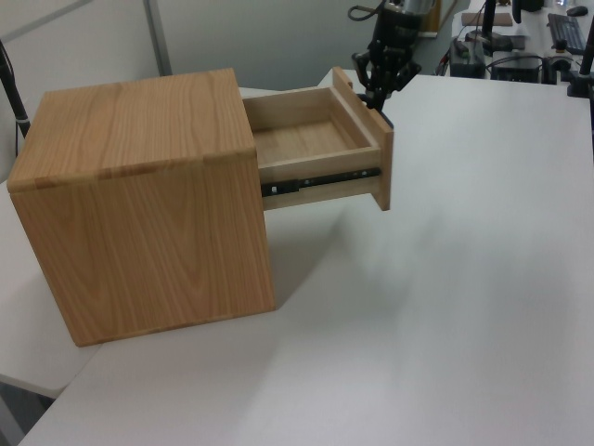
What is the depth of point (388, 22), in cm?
94.3
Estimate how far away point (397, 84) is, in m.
1.02
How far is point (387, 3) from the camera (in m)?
0.93
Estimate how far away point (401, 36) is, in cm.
94.6
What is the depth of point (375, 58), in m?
0.98
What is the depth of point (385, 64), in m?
0.99
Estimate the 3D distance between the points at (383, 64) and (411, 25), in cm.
7.9
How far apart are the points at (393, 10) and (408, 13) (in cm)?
2.6
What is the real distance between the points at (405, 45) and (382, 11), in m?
0.07
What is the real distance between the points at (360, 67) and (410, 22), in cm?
10.9
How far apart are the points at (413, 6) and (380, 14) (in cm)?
6.3
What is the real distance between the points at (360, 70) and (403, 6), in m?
0.12
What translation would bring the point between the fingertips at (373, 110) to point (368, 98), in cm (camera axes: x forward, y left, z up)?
-1.8, 1.3, 1.8
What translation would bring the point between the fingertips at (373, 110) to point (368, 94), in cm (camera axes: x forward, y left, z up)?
-1.8, 1.1, 2.5
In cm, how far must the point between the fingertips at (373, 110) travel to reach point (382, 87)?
4.4
